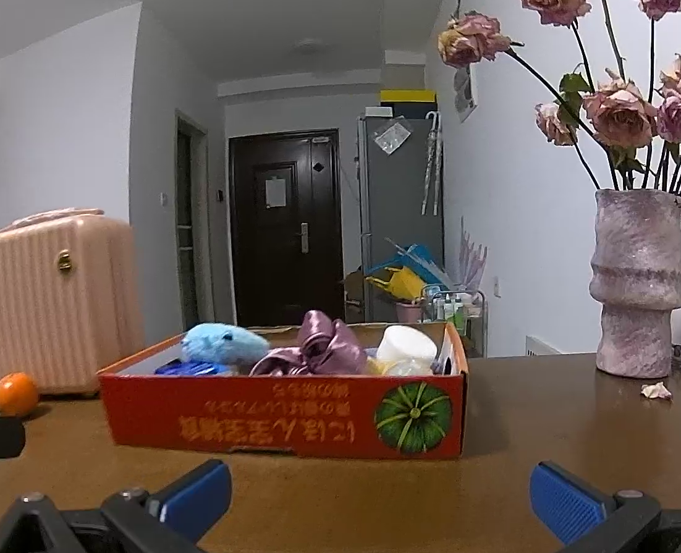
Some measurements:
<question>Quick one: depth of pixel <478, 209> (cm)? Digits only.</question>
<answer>213.7</answer>
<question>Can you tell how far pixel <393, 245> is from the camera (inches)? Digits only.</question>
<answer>120.4</answer>
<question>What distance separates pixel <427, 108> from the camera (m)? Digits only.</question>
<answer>3.068</answer>
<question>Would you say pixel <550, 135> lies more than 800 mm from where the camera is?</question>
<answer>No.</answer>
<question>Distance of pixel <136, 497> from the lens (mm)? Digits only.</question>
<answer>86</answer>
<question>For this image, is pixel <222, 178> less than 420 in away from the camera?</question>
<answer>Yes.</answer>
